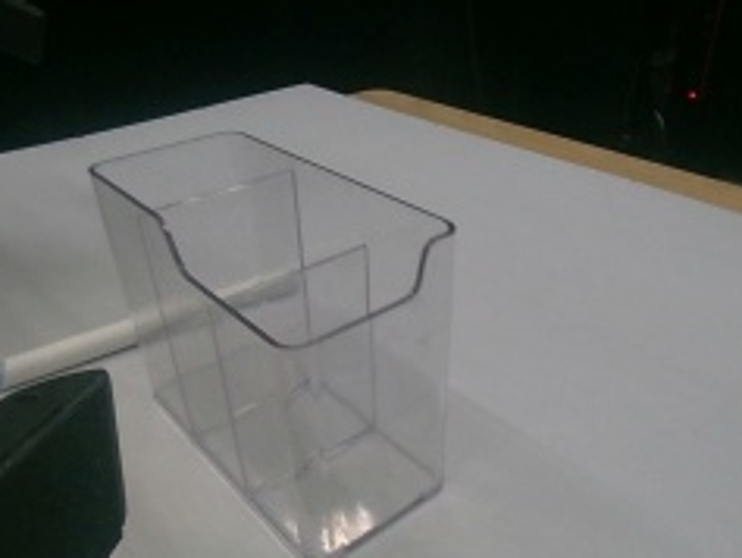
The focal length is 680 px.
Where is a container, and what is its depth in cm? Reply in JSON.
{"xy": [308, 427], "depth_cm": 18.4}
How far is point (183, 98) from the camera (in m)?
0.77
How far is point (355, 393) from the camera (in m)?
0.19
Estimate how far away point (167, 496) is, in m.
0.24
